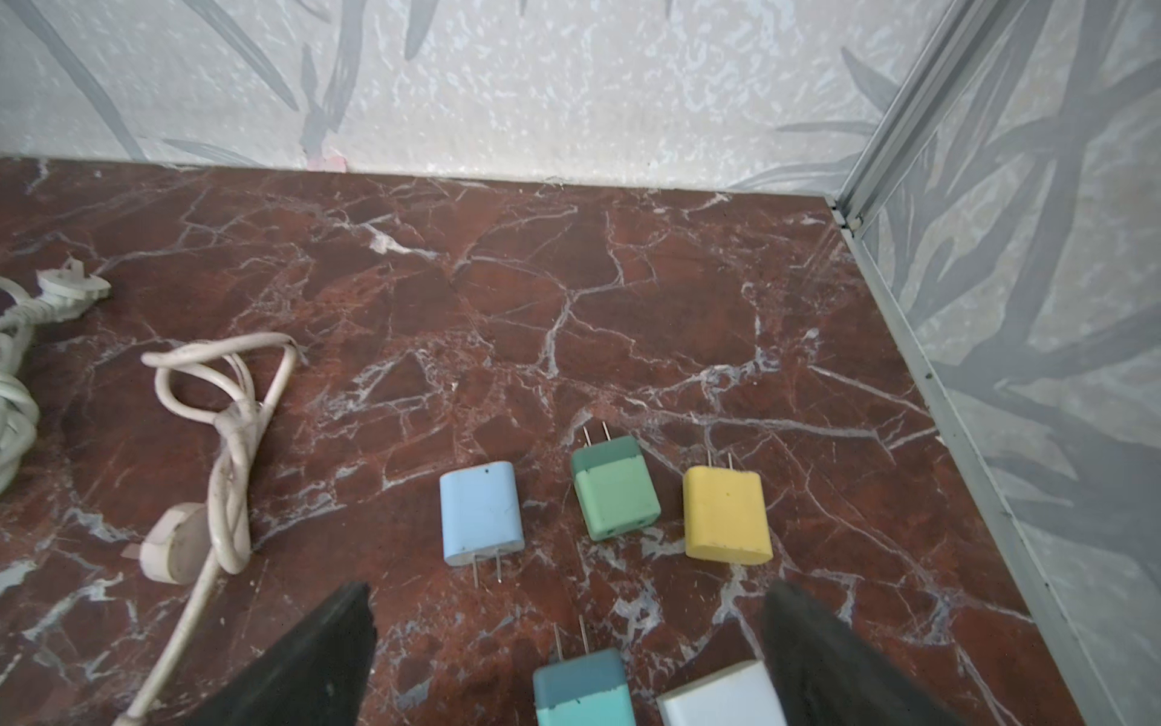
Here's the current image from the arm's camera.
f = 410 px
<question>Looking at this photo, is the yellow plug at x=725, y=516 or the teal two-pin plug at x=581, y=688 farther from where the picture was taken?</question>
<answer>yellow plug</answer>
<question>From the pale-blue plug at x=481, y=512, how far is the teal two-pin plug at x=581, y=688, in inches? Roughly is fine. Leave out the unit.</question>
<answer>4</answer>
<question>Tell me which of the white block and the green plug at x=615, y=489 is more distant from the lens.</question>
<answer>green plug</answer>
